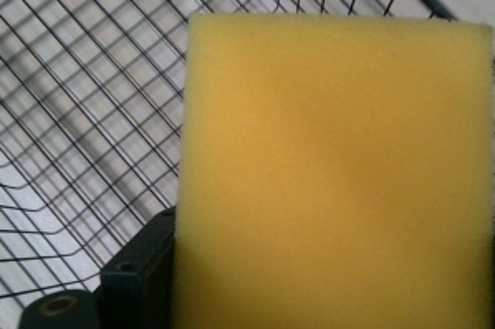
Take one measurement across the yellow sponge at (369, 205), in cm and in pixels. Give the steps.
Actual size ≈ 6.5 cm
Opposite edges: (177, 205), (492, 205)
Apparent size = 492 − 177 = 315 px
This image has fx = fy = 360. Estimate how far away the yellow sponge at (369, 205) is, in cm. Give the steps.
Distance from the camera = focal length × actual size ÷ apparent size = 360 × 6.5 ÷ 315 = 7.4 cm
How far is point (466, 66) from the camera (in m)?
0.071
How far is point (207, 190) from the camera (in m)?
0.072
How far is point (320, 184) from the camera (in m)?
0.072
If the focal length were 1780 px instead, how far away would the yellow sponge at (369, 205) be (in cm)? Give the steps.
Distance from the camera = focal length × actual size ÷ apparent size = 1780 × 6.5 ÷ 315 = 36.7 cm
